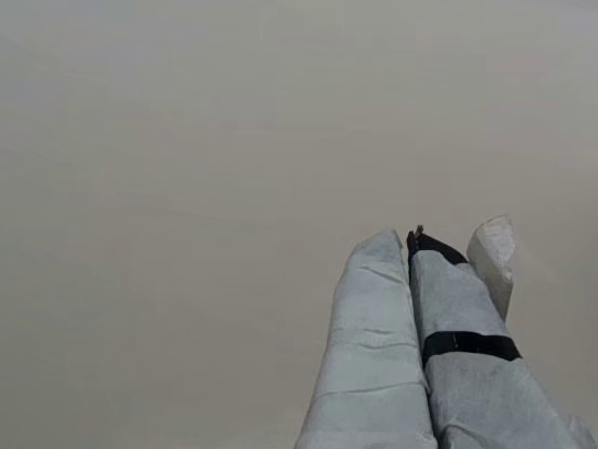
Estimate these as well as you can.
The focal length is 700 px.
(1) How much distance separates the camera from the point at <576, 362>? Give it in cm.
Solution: It's about 18.7 cm away.
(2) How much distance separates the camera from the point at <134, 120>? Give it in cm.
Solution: It's about 25.9 cm away.
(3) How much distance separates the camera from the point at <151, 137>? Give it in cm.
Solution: It's about 25.3 cm away.
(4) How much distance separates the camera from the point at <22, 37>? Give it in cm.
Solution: It's about 29.1 cm away.
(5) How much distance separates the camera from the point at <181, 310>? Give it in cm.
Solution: It's about 21.3 cm away.
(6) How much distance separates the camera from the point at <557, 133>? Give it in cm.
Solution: It's about 23.2 cm away.
